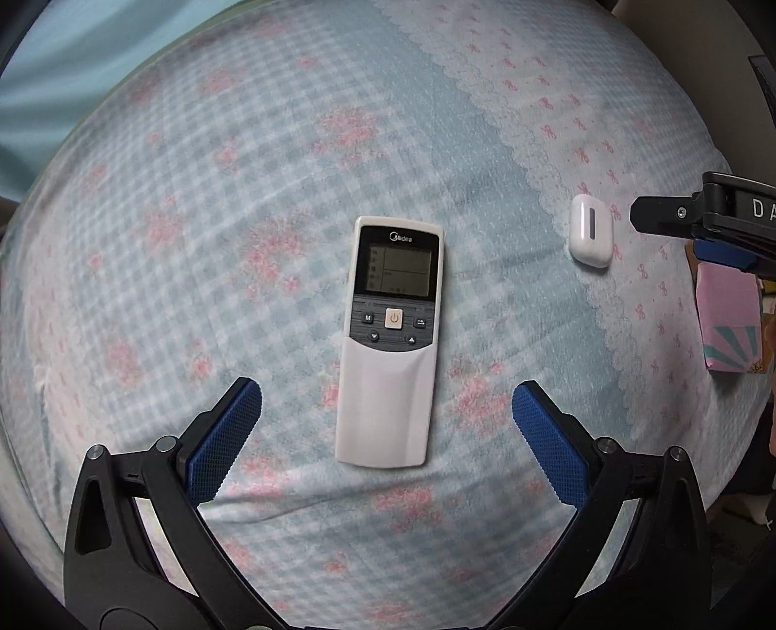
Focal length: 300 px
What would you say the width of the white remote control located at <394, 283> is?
5.5 centimeters
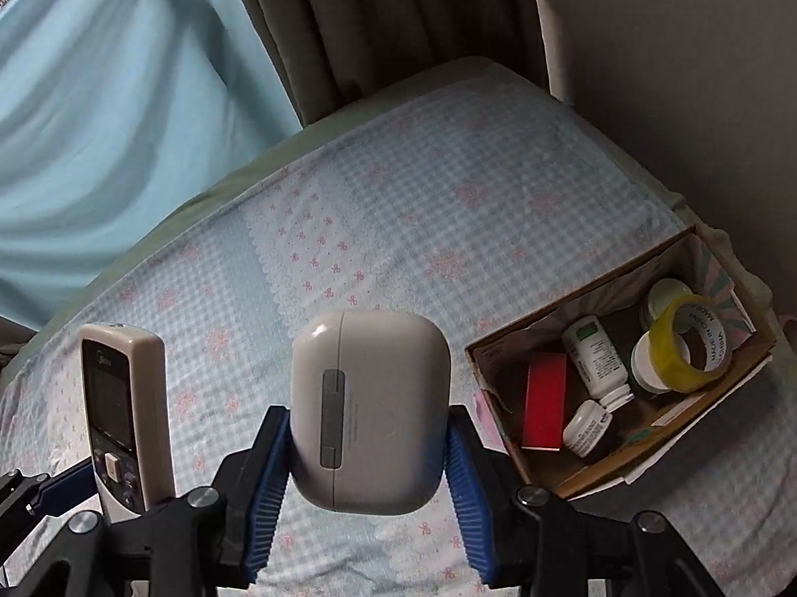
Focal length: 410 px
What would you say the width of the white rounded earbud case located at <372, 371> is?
4.1 centimeters
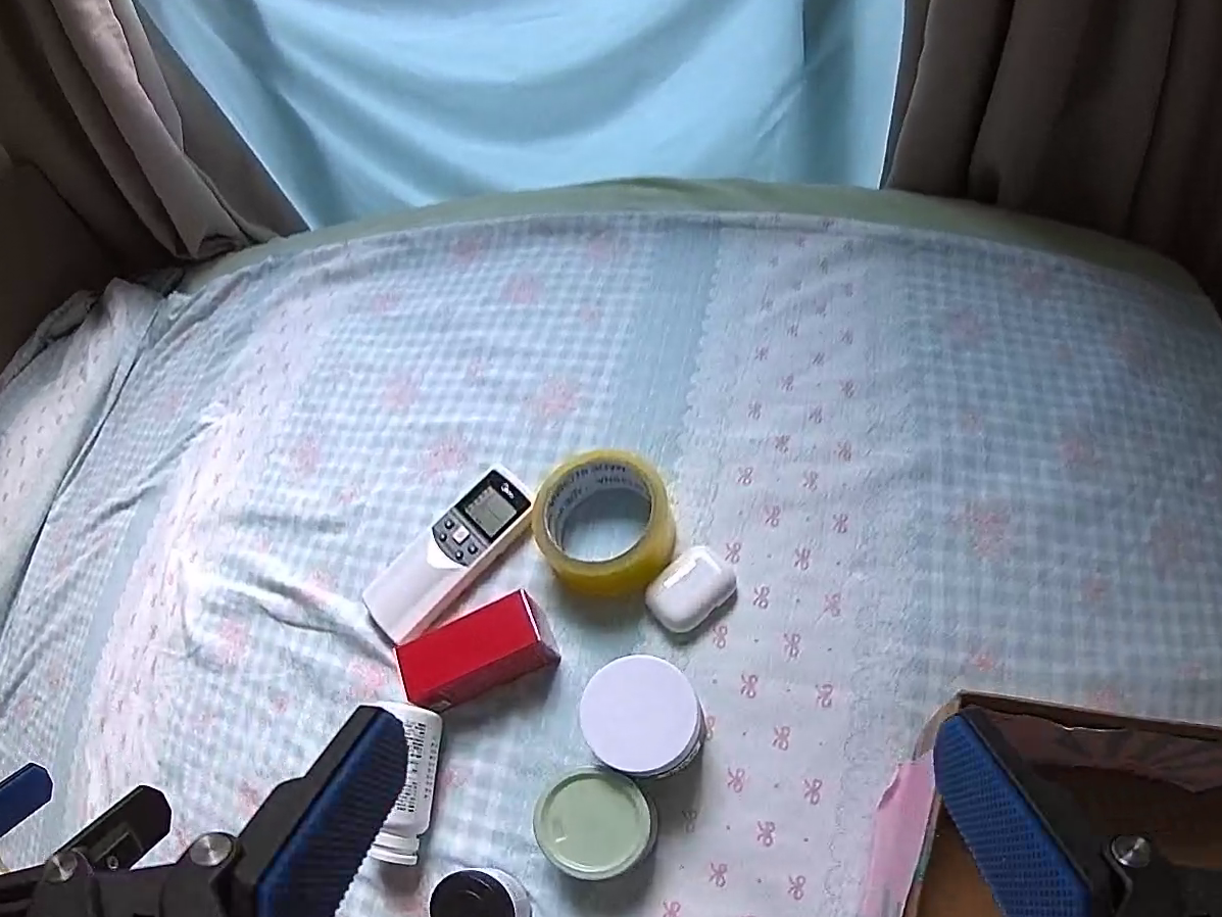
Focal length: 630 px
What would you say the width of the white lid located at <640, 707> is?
6.8 centimeters
